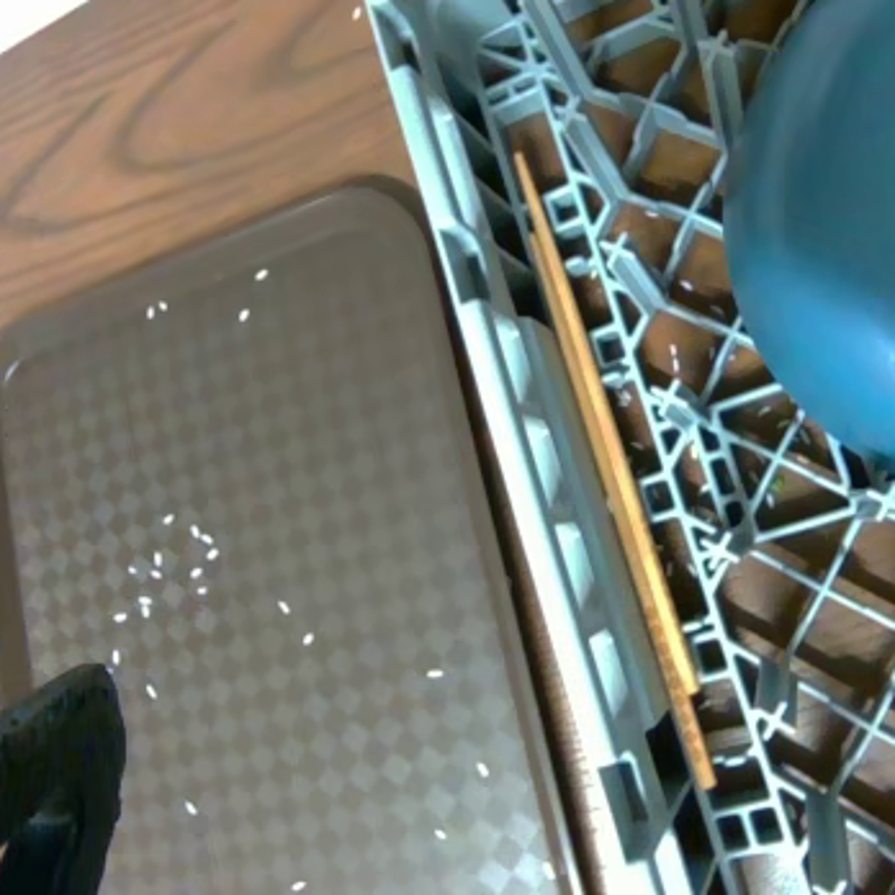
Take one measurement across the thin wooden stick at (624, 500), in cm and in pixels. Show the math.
Real span ≈ 27.4 cm
Endpoints: (518, 153), (711, 785)
Span in the image = sqrt((711 - 518)^2 + (785 - 153)^2) = 661 px
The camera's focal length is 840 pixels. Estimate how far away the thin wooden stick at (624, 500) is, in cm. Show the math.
Depth = focal length * real span / span in the image = 840 * 27.4 / 661 = 34.8 cm
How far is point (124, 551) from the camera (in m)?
0.44
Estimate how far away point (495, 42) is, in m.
0.39
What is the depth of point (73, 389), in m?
0.46
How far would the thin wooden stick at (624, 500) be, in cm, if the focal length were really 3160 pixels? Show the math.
Depth = focal length * real span / span in the image = 3160 * 27.4 / 661 = 131.0 cm
